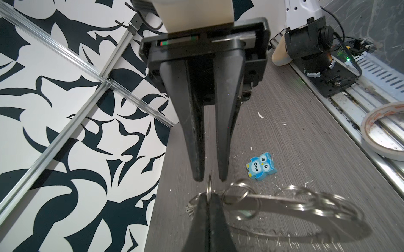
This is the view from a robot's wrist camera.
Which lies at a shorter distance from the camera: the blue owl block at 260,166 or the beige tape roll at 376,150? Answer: The beige tape roll
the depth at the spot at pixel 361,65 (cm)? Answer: 32.2 cm
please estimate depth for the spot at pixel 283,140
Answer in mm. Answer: 376 mm
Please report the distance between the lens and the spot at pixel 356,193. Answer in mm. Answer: 242 mm
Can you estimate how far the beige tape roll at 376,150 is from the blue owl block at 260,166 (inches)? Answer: 8.1 in
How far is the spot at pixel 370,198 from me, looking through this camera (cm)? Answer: 22.7 cm
